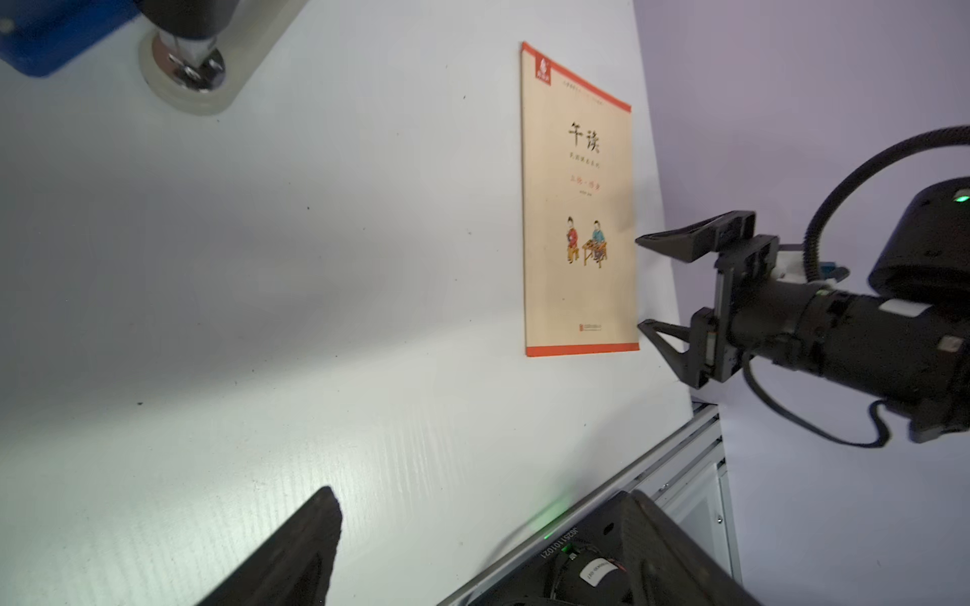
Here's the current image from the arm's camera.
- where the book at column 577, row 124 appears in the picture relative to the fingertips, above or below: above
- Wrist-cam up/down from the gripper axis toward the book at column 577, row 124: up
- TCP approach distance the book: 325 millimeters
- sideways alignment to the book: 100 millimeters to the right
